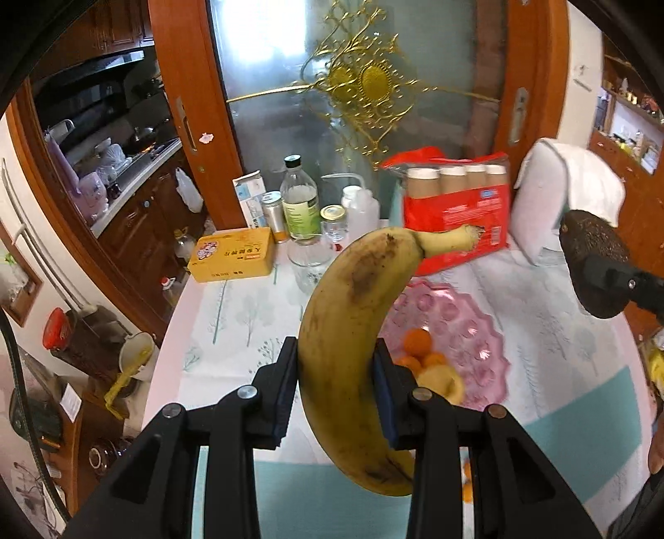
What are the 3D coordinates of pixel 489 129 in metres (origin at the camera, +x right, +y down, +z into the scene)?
(0.376, -0.359, 0.435)

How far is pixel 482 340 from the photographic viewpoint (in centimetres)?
33.2

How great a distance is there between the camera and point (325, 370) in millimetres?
100

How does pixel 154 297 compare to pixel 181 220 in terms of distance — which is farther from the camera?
pixel 181 220

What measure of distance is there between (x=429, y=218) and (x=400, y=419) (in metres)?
0.393

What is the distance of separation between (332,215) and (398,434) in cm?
49.7

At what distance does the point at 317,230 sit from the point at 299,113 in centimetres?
26.0

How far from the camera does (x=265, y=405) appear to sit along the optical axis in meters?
0.075

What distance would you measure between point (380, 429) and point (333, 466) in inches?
10.50

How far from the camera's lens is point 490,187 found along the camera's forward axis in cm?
40.9

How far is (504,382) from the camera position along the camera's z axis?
268 millimetres

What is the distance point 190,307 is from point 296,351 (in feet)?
1.512

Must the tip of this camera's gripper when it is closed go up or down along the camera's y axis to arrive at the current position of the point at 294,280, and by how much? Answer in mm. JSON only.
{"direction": "up", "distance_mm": 36}

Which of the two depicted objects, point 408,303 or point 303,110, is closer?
point 408,303

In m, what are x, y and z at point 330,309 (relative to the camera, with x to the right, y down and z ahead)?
(0.000, 0.012, 0.106)

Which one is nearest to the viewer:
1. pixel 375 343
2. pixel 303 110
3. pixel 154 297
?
pixel 375 343

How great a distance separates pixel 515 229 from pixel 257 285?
2.061ft

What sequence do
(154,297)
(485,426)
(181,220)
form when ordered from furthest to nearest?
(181,220), (154,297), (485,426)

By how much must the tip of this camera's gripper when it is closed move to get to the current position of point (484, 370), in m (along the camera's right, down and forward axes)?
(0.226, 0.095, 0.177)

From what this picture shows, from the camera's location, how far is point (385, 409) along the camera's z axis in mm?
81

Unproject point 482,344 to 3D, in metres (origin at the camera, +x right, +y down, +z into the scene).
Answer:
(0.231, 0.096, 0.330)

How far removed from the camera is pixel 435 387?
0.913ft

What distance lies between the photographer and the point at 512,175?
0.482 m

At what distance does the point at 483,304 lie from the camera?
1.405ft

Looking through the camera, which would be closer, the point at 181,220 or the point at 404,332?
the point at 404,332

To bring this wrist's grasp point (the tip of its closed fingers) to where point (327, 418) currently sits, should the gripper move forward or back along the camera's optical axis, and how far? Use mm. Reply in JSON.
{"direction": "back", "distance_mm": 32}

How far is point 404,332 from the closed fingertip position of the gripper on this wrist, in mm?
299
